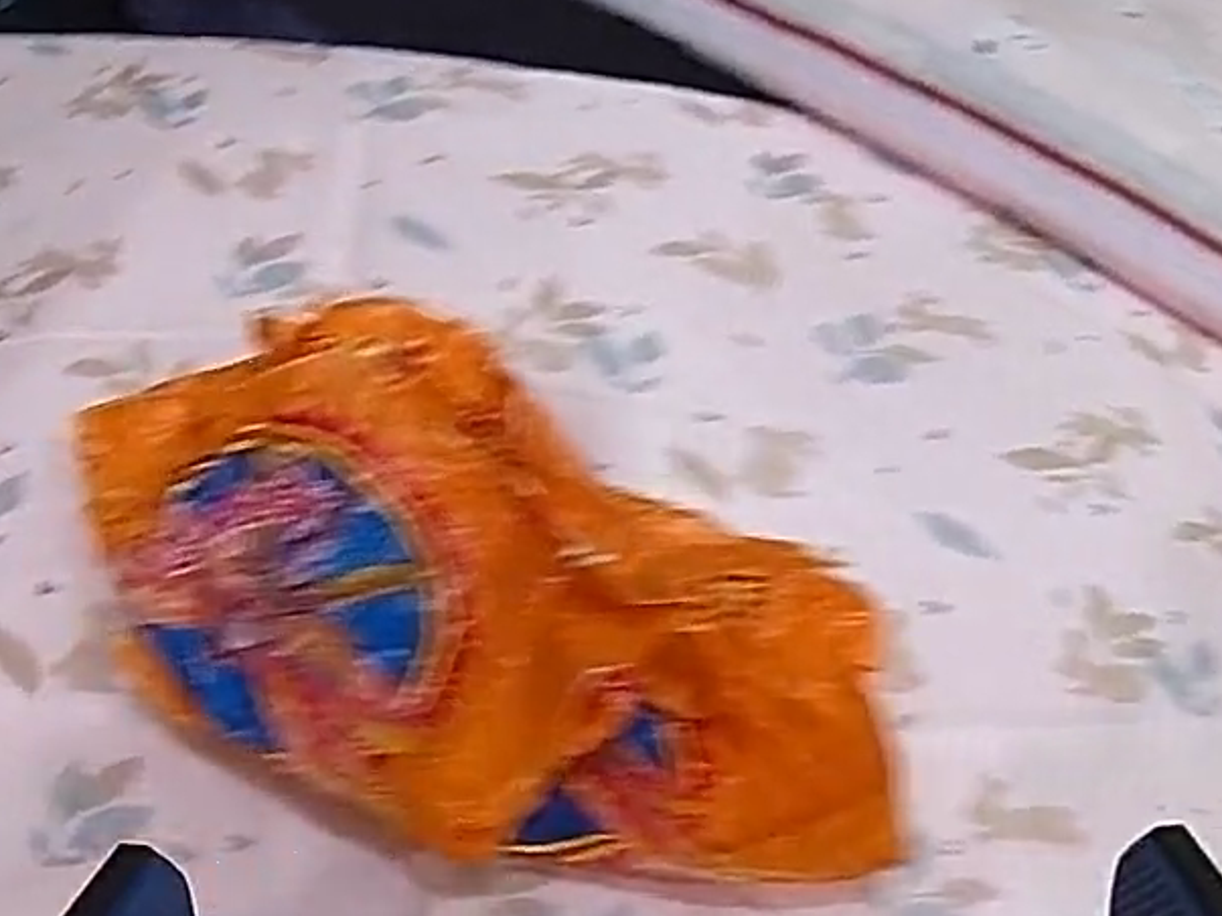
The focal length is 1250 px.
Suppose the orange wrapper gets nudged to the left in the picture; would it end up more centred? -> no
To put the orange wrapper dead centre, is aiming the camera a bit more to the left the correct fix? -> yes
